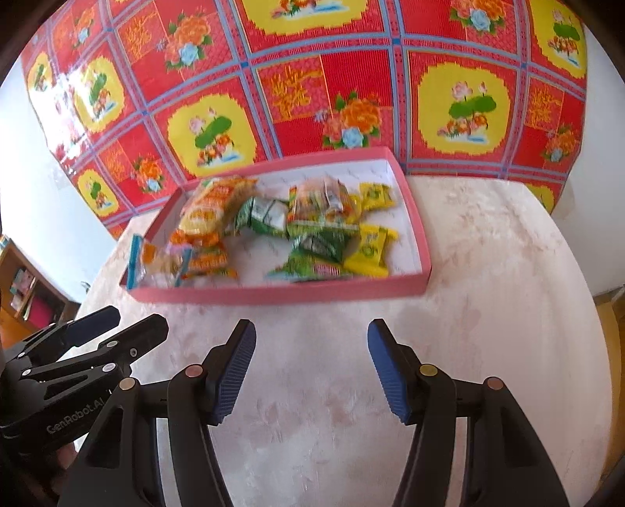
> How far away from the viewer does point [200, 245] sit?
Around 18.9 centimetres.
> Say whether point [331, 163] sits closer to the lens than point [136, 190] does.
yes
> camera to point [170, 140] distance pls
I'd estimate 24.0 centimetres.
